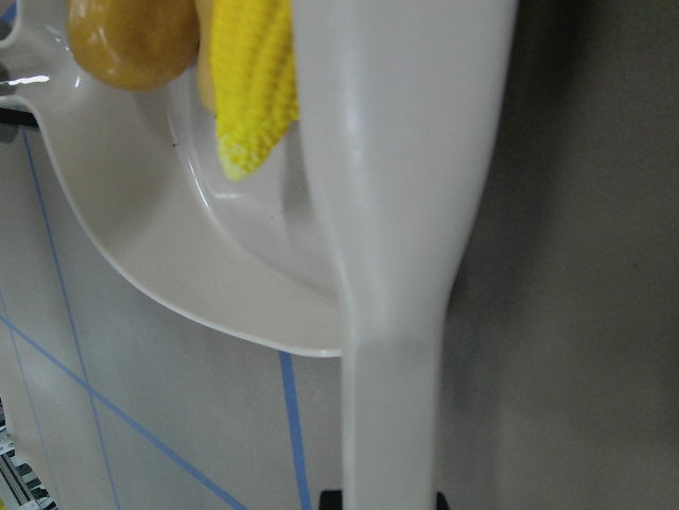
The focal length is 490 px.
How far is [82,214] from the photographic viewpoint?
21.5 centimetres

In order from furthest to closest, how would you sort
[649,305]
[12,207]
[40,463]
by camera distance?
[40,463]
[12,207]
[649,305]

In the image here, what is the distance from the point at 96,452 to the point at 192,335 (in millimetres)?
419

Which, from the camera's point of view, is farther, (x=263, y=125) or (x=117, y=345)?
(x=117, y=345)

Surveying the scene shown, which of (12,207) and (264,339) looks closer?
(264,339)

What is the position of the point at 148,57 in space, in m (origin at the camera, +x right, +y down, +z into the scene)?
(-0.071, -0.072, 0.180)

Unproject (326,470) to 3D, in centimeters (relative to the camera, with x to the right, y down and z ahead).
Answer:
(-0.8, 11.6, 26.3)

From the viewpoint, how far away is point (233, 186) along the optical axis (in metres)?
0.228

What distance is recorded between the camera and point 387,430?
0.345 feet

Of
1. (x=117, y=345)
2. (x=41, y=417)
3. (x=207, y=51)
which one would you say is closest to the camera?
(x=207, y=51)

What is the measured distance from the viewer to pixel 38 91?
0.750 ft

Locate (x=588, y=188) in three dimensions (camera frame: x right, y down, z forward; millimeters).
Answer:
(69, -18, 136)

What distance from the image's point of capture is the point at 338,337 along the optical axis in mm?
166

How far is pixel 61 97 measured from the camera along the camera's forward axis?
23.0cm

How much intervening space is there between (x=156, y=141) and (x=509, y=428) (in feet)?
0.668

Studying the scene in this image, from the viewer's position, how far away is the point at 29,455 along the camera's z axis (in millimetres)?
1115

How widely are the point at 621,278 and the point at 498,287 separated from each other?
0.124ft

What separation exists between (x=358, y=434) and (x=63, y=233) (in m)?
0.487

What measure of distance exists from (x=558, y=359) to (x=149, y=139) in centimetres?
20.6

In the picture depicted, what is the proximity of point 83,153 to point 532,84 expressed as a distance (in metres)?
0.194

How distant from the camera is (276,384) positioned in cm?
27.8

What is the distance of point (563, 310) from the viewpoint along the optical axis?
15.0cm

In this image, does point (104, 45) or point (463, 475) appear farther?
point (463, 475)
